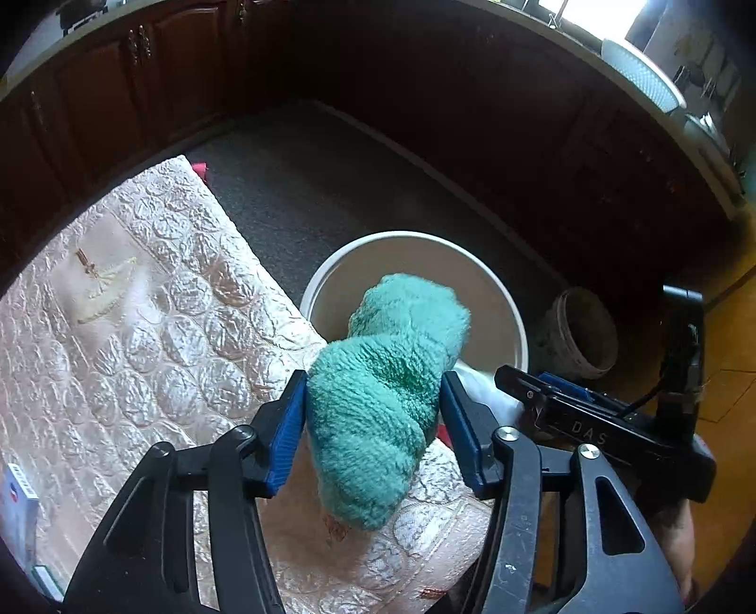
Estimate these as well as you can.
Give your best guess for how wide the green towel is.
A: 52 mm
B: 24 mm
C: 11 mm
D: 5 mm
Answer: A
